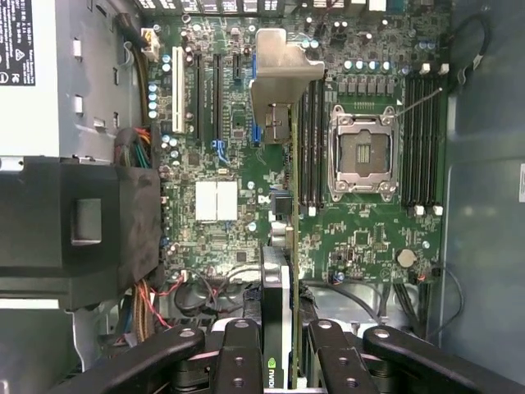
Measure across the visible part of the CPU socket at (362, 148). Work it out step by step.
Real size ≈ 8.2 cm
Opposite edges: (361, 192), (363, 114)
Size in the image = √((363 − 361)² + (192 − 114)²) = 78 px
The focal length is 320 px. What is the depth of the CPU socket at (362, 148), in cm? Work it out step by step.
Depth = focal length × real size / size in the image = 320 × 8.2 / 78 = 33.6 cm
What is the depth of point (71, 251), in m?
0.210
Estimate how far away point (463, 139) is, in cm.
32.7
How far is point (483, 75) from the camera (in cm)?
29.6
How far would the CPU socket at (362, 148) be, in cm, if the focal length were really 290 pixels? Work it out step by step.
Depth = focal length × real size / size in the image = 290 × 8.2 / 78 = 30.5 cm
